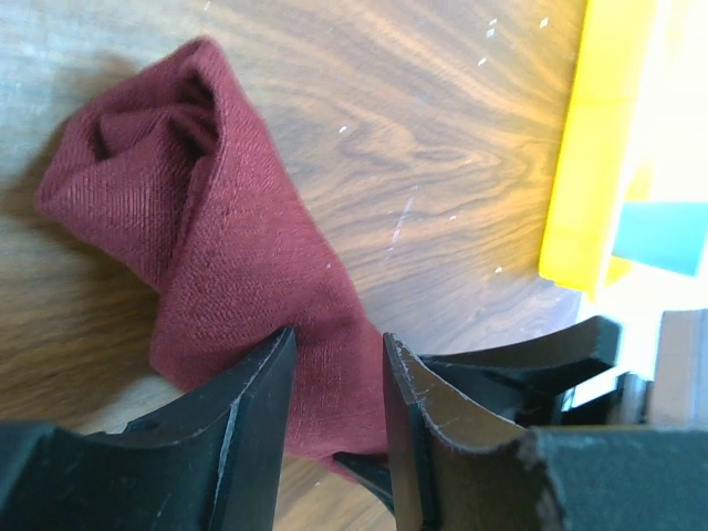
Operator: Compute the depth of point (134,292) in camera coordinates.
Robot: 5.2 in
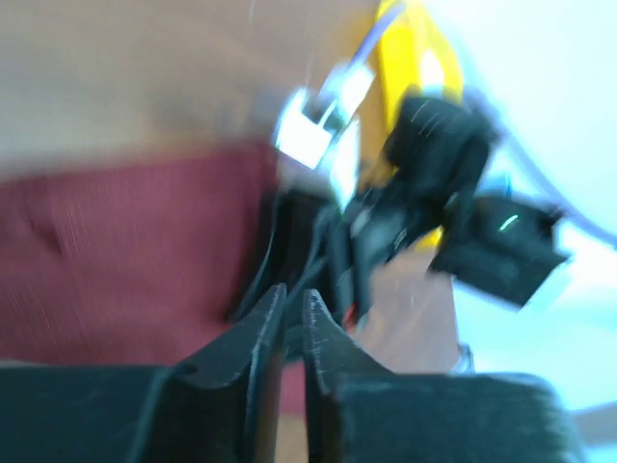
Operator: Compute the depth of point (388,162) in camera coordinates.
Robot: 10.6 in
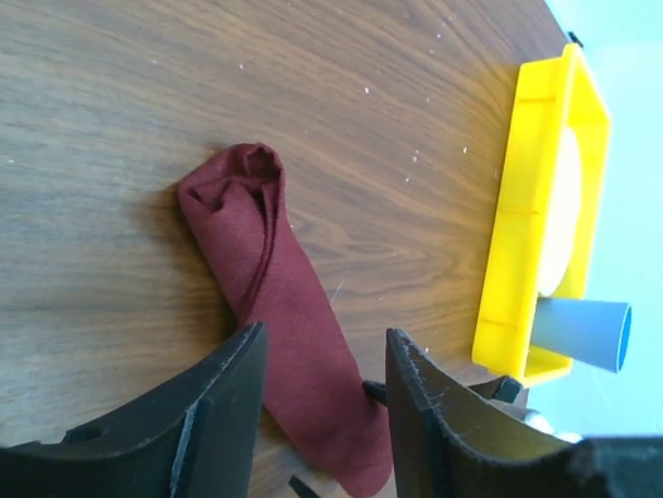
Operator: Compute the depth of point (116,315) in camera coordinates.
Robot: 8.7 in
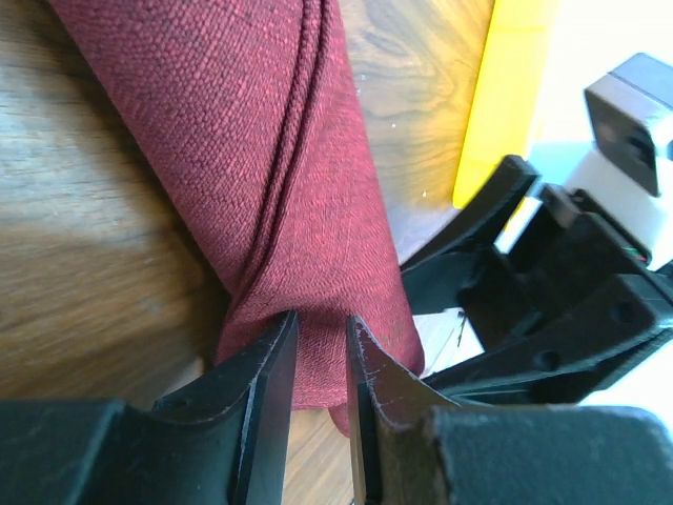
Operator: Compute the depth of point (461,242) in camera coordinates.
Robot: 8.3 in
